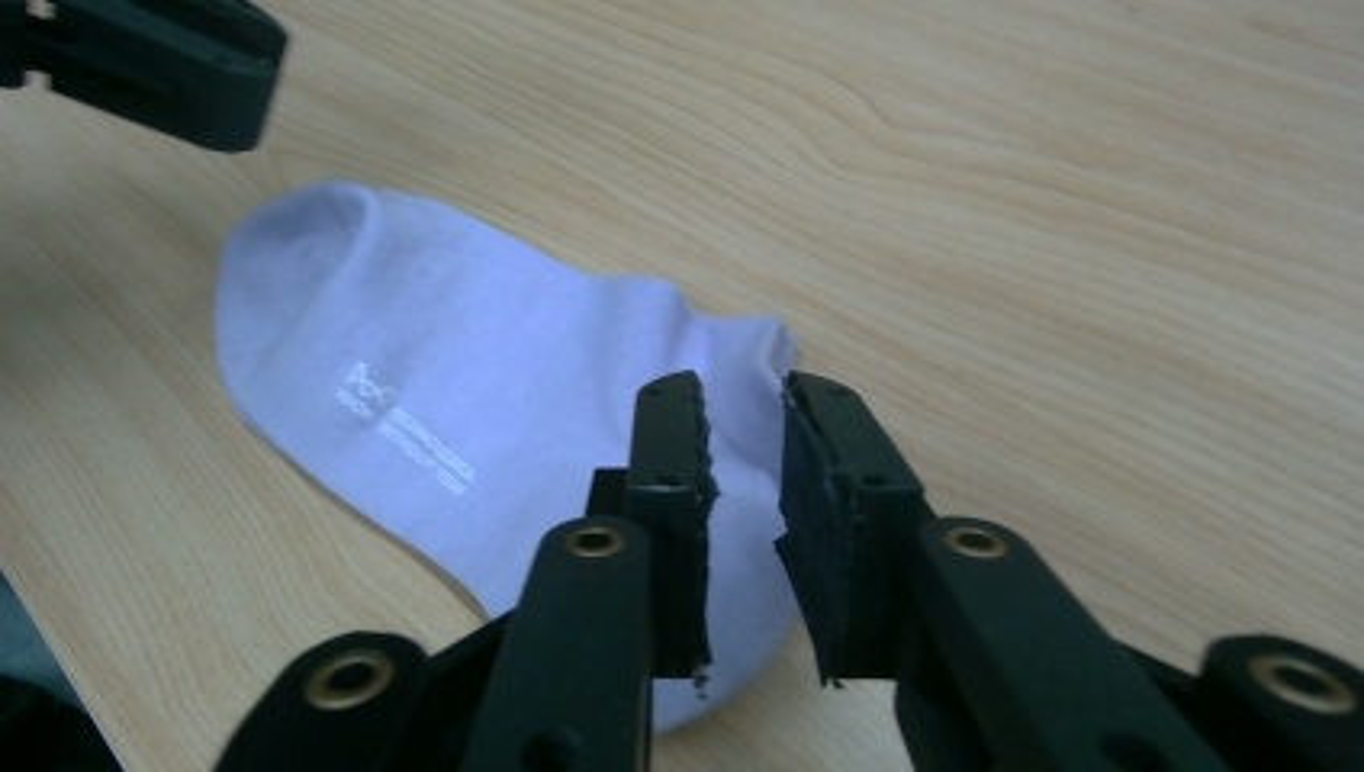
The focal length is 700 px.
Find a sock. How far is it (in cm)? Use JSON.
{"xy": [439, 361], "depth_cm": 18.3}
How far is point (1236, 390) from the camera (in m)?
0.16
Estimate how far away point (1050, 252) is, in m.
0.18
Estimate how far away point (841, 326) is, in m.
0.18
